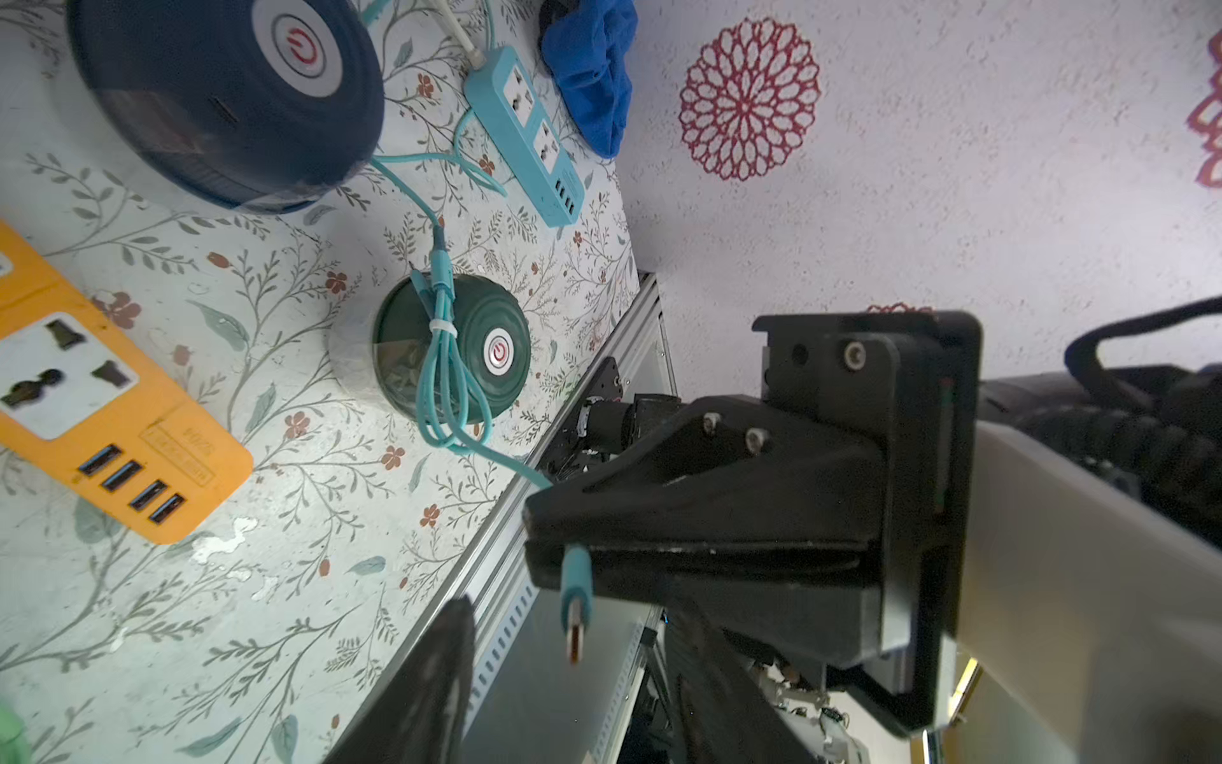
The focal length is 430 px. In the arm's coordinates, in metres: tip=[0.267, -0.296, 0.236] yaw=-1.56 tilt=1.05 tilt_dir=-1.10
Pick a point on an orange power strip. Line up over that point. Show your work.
Orange power strip: at (99, 417)
Spot straight below the gripper: (224, 476)
Error right in the picture ≈ -0.039 m
Error up in the picture ≈ 0.031 m
Picture right, in the arm's axes = (cos(yaw), sin(yaw)) = (cos(-1.56), sin(-1.56)) = (0.011, -1.000)
Picture up, in the arm's axes = (-sin(yaw), cos(yaw)) = (1.000, 0.011)
Move = error right × picture right + error up × picture up = -0.039 × (0.011, -1.000) + 0.031 × (1.000, 0.011) = (0.031, 0.039) m
Goal = tip + move = (0.267, -0.296) + (0.031, 0.039) = (0.298, -0.257) m
Distance to move = √(0.031² + 0.039²) = 0.050 m
Lined up before the move (within 0.02 m)? 0.050 ≥ 0.02, so no
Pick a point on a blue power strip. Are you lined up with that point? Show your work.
Blue power strip: at (498, 88)
Spot straight below the gripper: (224, 476)
Error right in the picture ≈ 0.185 m
Error up in the picture ≈ 0.246 m
Picture right, in the arm's axes = (cos(yaw), sin(yaw)) = (cos(-1.56), sin(-1.56)) = (0.011, -1.000)
Picture up, in the arm's axes = (-sin(yaw), cos(yaw)) = (1.000, 0.011)
Move = error right × picture right + error up × picture up = 0.185 × (0.011, -1.000) + 0.246 × (1.000, 0.011) = (0.248, -0.182) m
Goal = tip + move = (0.267, -0.296) + (0.248, -0.182) = (0.515, -0.478) m
Distance to move = √(0.248² + (-0.182)²) = 0.308 m
Lined up (within 0.02 m)? 0.308 ≥ 0.02, so no
